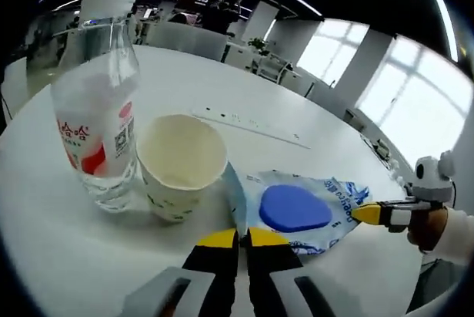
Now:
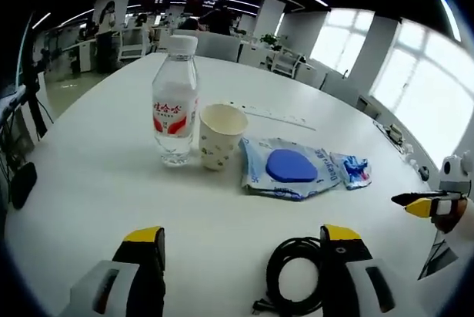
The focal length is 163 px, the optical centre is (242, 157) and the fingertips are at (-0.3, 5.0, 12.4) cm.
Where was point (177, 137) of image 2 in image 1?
[101, 178]
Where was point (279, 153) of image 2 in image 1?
[276, 192]
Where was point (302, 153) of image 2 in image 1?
[307, 189]
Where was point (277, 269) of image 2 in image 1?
out of view
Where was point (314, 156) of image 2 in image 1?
[323, 191]
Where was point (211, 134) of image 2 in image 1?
[154, 183]
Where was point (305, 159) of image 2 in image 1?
[312, 196]
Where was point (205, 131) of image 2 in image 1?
[145, 173]
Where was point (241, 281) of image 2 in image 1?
out of view
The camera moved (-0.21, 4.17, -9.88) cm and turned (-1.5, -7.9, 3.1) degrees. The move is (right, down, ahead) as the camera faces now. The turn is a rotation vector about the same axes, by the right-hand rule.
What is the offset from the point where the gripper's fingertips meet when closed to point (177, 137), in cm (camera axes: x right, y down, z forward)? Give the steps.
In image 1: (101, 178)
Lens distortion: too large to triangulate
Depth ≈ 18.8 cm
Right of the camera ≈ -8.0 cm
Down from the camera ≈ -2.4 cm
Offset = (right, down, depth) - fingertips = (-8.0, -2.4, 18.8) - (-0.3, 5.0, 12.4) = (-7.7, -7.4, 6.4) cm
Would closing now pinch that exact spot? no
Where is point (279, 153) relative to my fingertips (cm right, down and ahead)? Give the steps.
In image 1: (276, 192)
Lens distortion: small
Without the rotation = (276, 192) rotated by (1.5, 7.9, -3.1) degrees = (302, 186)
Parallax in y = 186 - 153 = 33 px
Pixels from centre = 186 - 157 = 29 px
Depth = (focal length × move down - pixels from centre × move ahead) / parallax = (163 × 4.17 - 29 × (-9.88)) / 33 = (679.71 - (-286.52)) / 33 = 966.23 / 33 = 29.3 cm
Right of the camera ≈ 6.8 cm
Down from the camera ≈ -0.6 cm
Offset = (right, down, depth) - fingertips = (6.8, -0.6, 29.3) - (-0.3, 5.0, 12.4) = (7.1, -5.6, 16.9) cm
Would closing now pinch that exact spot? no
